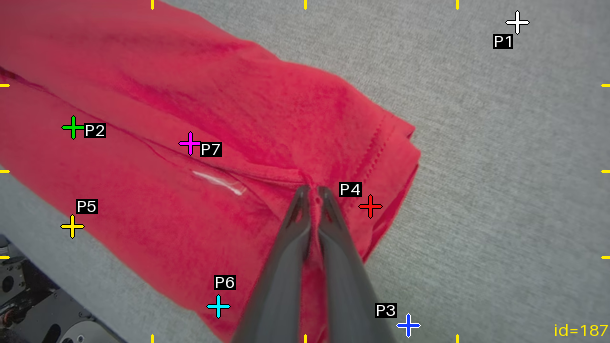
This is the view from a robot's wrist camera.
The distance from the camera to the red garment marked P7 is 0.12 meters.
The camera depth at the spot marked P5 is 0.14 meters.
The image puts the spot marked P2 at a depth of 0.14 meters.
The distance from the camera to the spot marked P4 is 0.10 meters.
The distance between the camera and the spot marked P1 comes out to 0.13 meters.
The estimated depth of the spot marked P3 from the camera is 0.11 meters.
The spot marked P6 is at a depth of 0.11 meters.
